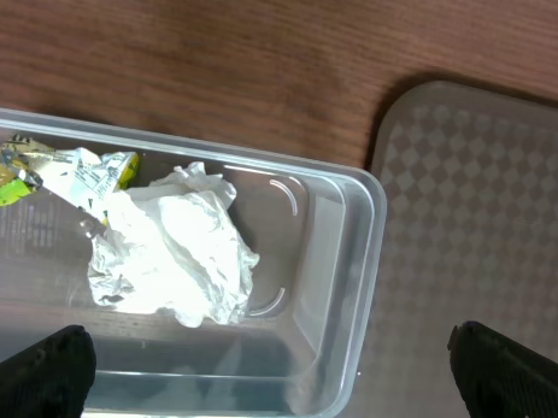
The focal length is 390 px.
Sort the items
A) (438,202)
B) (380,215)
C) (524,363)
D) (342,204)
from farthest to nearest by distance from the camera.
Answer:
(438,202) > (342,204) > (380,215) > (524,363)

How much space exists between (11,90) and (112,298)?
5.76 inches

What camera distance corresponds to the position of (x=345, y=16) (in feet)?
0.893

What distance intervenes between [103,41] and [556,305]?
0.409 meters

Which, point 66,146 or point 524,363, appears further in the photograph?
point 66,146

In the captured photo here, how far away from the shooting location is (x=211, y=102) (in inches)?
10.34

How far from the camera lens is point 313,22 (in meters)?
0.269

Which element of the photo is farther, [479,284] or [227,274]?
[479,284]

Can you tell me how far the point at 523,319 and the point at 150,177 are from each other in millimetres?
323

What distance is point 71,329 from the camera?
87mm

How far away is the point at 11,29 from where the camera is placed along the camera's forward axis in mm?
234

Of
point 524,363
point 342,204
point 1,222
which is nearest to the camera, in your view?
point 524,363

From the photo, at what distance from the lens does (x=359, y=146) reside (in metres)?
0.286

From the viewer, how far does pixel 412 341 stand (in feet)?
1.036

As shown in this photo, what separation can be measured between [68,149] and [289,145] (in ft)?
0.461

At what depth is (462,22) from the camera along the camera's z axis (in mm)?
290

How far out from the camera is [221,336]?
28.6cm

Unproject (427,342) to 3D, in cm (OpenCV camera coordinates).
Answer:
(11.9, 10.8, 31.8)

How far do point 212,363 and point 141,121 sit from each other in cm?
18.0

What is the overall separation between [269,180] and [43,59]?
16.3cm

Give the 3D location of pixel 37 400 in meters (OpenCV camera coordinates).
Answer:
(-0.046, 0.037, 0.074)

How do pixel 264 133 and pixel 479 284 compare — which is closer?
pixel 264 133

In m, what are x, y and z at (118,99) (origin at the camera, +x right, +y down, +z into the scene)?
(-0.105, -0.071, 0.251)
